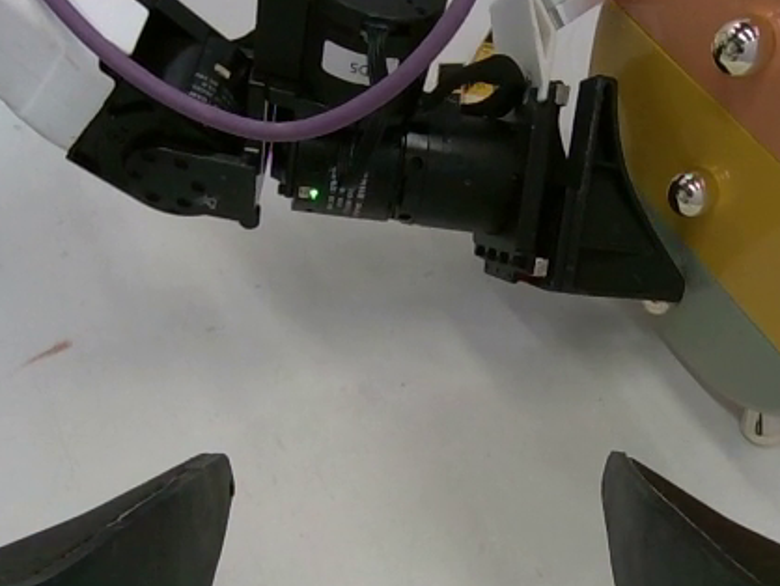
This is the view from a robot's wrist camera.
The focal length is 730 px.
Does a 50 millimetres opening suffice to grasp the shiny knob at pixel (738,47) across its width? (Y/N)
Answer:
Y
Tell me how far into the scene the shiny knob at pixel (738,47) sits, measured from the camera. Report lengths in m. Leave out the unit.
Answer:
0.275
